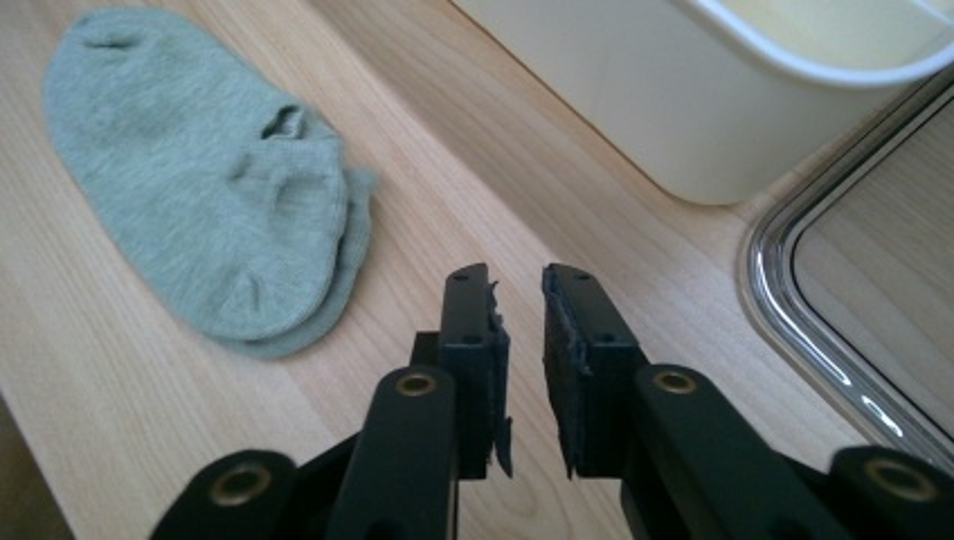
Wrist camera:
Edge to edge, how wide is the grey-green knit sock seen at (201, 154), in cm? 8.1 centimetres
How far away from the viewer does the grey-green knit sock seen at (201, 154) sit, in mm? 188 millimetres
